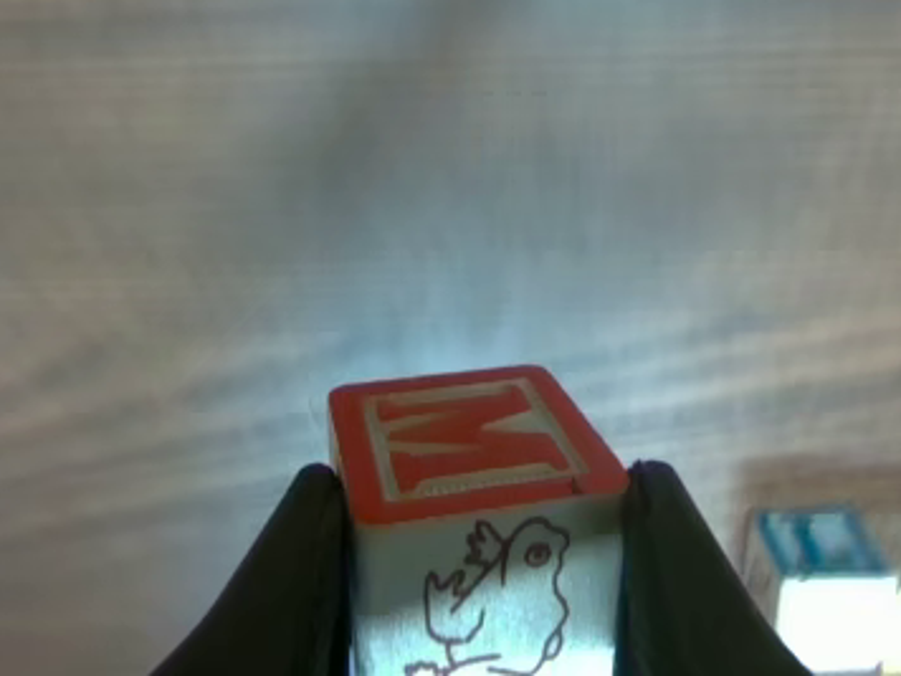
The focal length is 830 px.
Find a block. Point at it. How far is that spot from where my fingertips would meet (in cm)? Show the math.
Where the fingertips would meet: pixel (465, 513), depth ≈ 9.5 cm
Block: pixel (484, 477), depth ≈ 8.7 cm
Ahead = object depth - fingertip depth = 8.7 - 9.5 = -0.8 cm
Right of the fingertips ≈ 0.2 cm
Down from the fingertips ≈ -0.7 cm
Straight-line distance = √(ahead² + right² + down²) = √((-0.8)² + 0.2² + (-0.7)²) = 1.1 cm
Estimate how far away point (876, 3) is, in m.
0.198
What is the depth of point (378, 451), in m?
0.092
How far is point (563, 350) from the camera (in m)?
0.227
